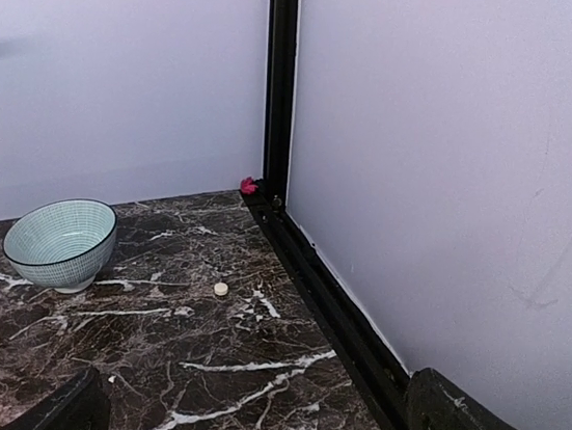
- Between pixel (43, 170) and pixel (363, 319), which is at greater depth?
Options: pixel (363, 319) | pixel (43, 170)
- pixel (43, 170)
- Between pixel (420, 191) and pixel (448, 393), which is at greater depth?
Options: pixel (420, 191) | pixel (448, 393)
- pixel (420, 191)
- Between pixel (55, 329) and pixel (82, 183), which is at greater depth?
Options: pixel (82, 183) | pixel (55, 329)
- pixel (82, 183)
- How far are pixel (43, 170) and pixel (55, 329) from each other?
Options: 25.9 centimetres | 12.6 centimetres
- 25.9 centimetres
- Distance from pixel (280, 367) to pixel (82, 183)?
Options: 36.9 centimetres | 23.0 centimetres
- 36.9 centimetres
